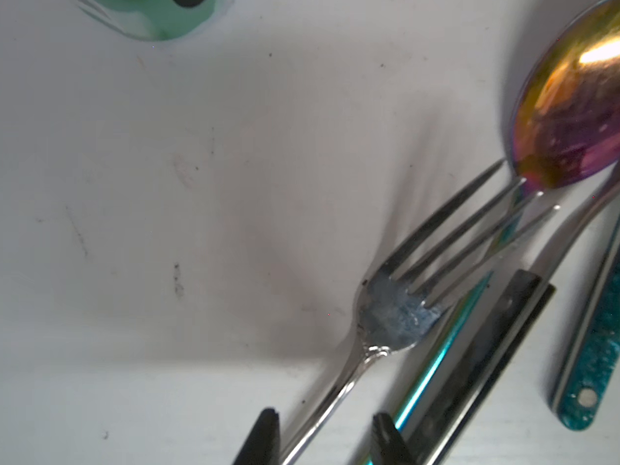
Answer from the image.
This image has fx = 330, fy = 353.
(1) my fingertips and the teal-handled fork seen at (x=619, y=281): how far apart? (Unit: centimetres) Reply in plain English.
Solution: Straight-line range from the fingertips to the teal-handled fork seen at (x=619, y=281): 10.2 centimeters.
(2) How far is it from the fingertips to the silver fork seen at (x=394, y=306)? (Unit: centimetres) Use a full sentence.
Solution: Distance from the claw tips to the silver fork seen at (x=394, y=306) is estimated at 4.2 centimeters.
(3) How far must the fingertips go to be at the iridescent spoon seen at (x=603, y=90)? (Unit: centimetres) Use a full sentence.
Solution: From the fingertips, the distance to the iridescent spoon seen at (x=603, y=90) comes to 11.9 centimeters.
